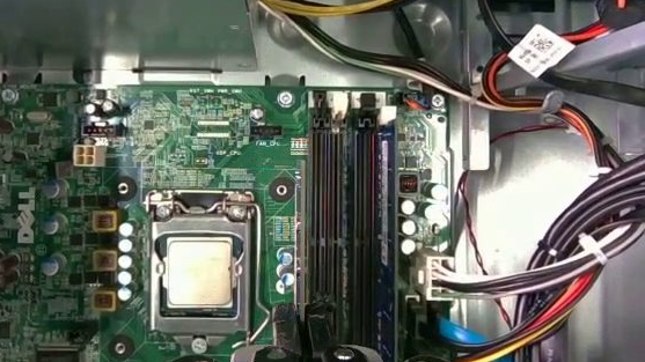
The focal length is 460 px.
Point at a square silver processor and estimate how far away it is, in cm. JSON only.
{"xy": [198, 272], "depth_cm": 21.1}
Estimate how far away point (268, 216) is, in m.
0.218
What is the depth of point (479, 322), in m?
0.225
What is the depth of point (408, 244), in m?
0.207
